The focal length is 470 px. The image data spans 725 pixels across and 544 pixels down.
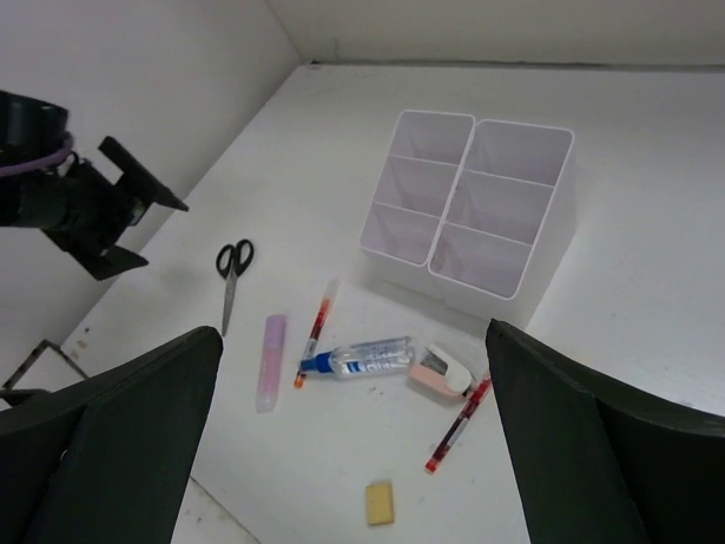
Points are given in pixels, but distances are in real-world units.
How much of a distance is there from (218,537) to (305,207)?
1.437 feet

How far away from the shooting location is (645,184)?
0.495 m

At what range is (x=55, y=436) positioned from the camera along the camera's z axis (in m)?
0.073

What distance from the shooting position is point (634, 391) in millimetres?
88

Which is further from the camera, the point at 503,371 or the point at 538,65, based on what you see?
the point at 538,65

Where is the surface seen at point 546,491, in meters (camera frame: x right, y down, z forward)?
(0.040, 0.048, 0.100)

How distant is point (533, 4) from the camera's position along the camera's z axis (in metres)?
0.624

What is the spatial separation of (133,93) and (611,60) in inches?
29.13

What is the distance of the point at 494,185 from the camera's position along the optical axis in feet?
1.465

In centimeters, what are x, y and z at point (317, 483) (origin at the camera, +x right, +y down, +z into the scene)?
(-4.4, 20.9, 45.9)

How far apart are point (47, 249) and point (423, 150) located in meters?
0.615

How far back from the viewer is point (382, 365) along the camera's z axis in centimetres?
48.4

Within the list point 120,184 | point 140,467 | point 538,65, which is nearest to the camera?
point 140,467

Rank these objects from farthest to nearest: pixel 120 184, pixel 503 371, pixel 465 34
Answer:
pixel 465 34 → pixel 120 184 → pixel 503 371

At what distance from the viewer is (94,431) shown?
0.271 feet

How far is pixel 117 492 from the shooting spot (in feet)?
0.295

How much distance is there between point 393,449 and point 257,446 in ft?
0.519

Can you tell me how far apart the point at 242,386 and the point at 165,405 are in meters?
0.475

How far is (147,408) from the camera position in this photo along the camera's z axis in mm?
102

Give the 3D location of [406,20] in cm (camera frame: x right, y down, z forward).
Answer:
(7.2, -41.6, 76.7)

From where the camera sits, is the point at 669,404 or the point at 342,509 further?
the point at 342,509

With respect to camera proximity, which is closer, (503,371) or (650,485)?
(650,485)

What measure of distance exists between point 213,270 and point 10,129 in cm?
34.1
